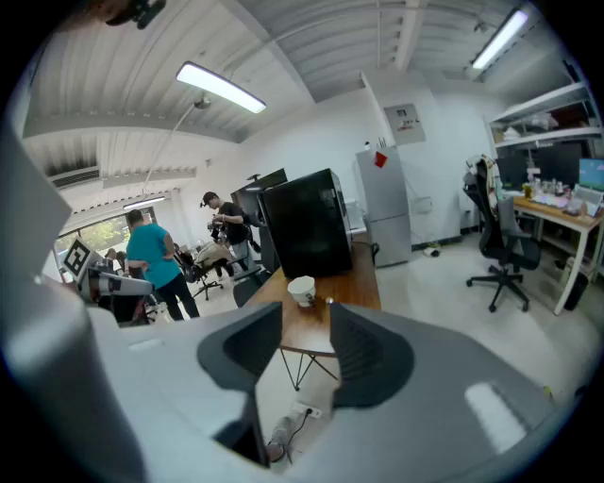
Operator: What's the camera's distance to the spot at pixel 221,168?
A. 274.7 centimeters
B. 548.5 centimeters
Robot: A
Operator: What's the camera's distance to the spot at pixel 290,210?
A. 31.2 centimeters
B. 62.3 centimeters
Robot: B
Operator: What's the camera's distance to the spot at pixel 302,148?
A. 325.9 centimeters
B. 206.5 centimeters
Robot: B
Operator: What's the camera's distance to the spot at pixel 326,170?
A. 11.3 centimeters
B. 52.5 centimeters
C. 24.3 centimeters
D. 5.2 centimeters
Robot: B
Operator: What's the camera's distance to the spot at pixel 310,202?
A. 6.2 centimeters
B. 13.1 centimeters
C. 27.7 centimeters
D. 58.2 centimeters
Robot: D
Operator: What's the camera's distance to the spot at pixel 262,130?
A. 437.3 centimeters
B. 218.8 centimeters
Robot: B
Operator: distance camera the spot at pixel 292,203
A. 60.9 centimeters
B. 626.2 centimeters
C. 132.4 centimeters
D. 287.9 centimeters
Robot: A
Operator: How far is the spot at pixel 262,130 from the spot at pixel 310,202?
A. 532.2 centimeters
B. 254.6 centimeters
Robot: B
